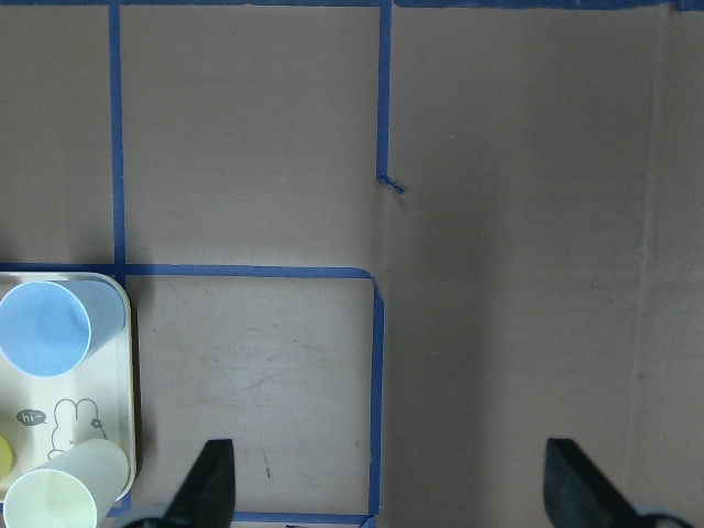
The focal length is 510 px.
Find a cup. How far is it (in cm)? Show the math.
Location: (55, 321)
Endpoints: (62, 281), (62, 374)
Size in pixels = 374 - 281 = 93 px
Physical size ≈ 7.6 cm
Depth = focal length · physical size / size in pixels = 510 · 7.6 / 93 = 41.7 cm
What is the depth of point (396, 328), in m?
0.474
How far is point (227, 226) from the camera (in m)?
0.468
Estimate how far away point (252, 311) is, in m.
0.475
